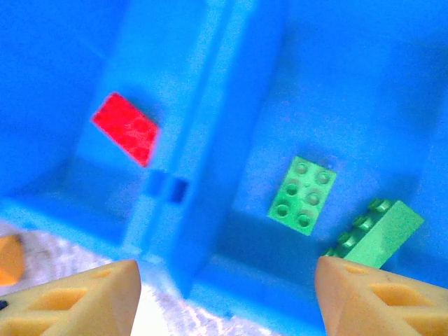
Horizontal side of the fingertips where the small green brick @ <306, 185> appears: right
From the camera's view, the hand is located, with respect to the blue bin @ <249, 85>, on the left.
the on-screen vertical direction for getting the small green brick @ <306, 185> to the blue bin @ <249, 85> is up
